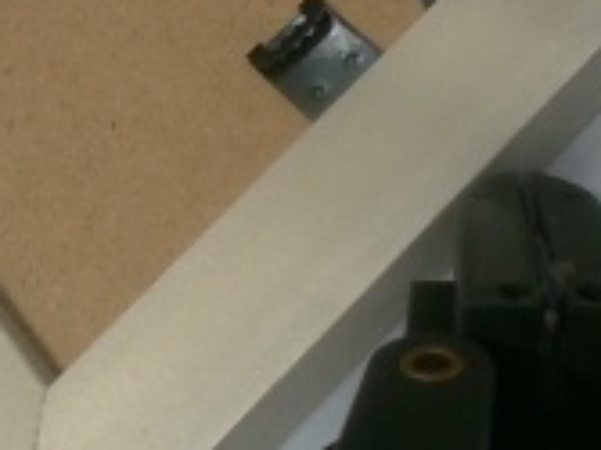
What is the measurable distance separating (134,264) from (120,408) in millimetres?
30

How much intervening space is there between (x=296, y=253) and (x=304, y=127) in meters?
0.029

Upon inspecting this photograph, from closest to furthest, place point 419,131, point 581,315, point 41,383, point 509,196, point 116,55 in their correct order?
point 581,315
point 509,196
point 419,131
point 41,383
point 116,55

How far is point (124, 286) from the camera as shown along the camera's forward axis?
5.55 inches

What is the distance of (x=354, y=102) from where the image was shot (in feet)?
0.417

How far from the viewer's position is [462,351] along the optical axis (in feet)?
0.234

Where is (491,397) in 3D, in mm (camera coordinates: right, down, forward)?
(16, 15, 65)

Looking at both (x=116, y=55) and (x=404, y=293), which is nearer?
(x=404, y=293)

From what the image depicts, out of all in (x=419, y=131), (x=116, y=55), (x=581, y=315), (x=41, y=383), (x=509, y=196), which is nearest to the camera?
(x=581, y=315)

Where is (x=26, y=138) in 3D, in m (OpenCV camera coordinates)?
(-0.053, -0.018, 0.168)

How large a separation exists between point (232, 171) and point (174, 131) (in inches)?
0.67

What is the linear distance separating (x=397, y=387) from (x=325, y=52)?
8.3 centimetres

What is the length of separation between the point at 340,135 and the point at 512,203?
40 mm

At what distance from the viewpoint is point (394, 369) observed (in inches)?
2.76

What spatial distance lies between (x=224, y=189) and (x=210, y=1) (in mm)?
42

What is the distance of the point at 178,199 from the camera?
0.472ft

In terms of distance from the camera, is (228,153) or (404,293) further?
(228,153)

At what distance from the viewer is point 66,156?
16.1 cm

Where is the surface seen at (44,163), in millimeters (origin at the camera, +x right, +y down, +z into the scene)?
(-49, -12, 163)

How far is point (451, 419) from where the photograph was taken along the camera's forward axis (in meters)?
0.063

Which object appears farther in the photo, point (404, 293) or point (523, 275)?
point (404, 293)

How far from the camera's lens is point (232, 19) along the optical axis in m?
0.154

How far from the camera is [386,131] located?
0.390ft
